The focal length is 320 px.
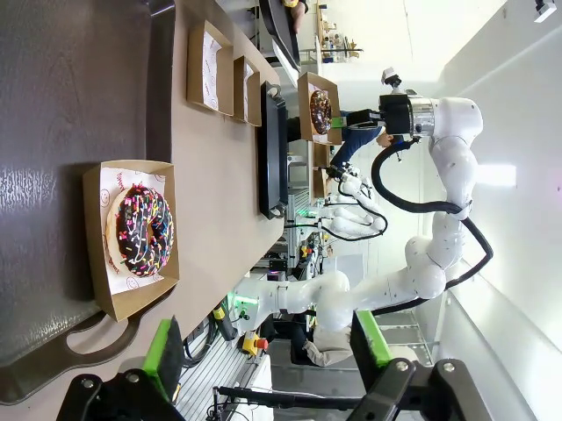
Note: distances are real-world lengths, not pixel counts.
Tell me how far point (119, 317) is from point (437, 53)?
202.32 inches

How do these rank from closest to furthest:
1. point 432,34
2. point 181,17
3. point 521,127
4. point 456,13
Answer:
point 181,17, point 521,127, point 456,13, point 432,34

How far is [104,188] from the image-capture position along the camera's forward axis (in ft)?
0.90

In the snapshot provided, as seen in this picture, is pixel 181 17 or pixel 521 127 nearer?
pixel 181 17

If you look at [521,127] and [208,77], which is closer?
[208,77]

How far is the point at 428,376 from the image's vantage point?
88 mm

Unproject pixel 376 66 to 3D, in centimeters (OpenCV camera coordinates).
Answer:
(148.8, -222.5, 418.4)

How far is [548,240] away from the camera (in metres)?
1.73

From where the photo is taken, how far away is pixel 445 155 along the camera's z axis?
1.986 feet

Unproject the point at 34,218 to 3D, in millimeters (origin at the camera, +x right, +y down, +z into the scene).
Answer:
(-192, 2, 203)

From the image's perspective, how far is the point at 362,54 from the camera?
4.38 metres

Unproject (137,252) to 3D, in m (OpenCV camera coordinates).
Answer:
(-0.130, 0.033, 0.280)

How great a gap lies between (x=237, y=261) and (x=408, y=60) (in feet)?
15.91

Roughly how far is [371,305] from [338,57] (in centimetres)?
456.3

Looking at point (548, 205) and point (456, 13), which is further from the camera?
point (456, 13)

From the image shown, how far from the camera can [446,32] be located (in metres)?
3.62

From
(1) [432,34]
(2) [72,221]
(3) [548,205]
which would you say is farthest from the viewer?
(1) [432,34]

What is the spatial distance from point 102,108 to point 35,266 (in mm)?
169

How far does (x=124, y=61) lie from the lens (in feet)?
1.00

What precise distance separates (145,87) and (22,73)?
0.600 feet

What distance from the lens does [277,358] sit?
406.5cm

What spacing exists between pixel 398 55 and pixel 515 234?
3320 mm

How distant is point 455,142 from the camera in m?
0.59
